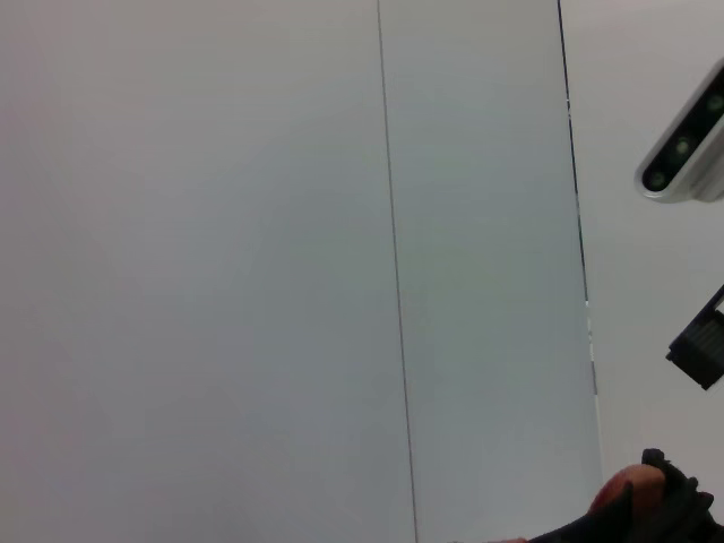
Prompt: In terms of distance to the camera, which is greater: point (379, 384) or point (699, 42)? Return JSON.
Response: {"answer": "point (699, 42)"}

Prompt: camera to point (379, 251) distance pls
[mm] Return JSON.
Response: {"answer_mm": 645}

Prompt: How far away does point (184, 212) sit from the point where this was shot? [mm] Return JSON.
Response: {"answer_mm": 507}

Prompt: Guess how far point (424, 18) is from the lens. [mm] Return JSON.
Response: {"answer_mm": 717}

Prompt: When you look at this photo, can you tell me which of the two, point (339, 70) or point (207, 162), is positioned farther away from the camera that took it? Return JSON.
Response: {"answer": "point (339, 70)"}

